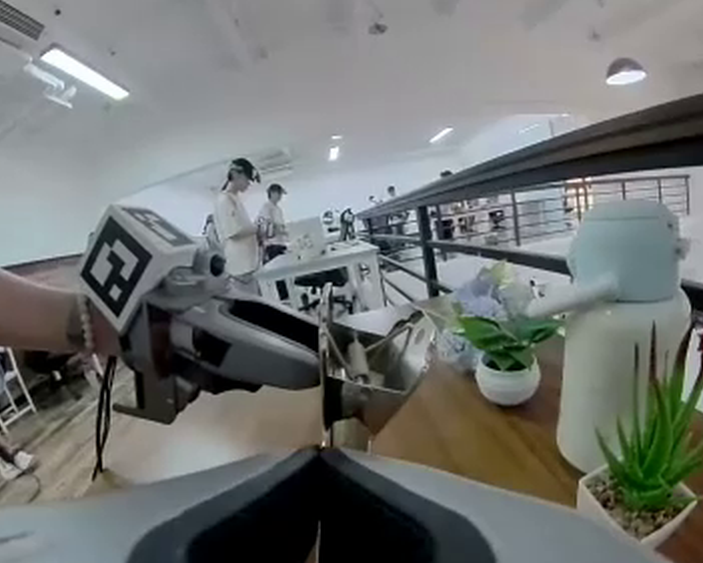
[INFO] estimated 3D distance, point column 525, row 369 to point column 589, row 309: 0.12m
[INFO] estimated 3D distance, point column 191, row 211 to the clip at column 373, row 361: 5.09m
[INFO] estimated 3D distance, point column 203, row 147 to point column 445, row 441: 4.53m
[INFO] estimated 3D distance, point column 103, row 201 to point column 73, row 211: 0.56m
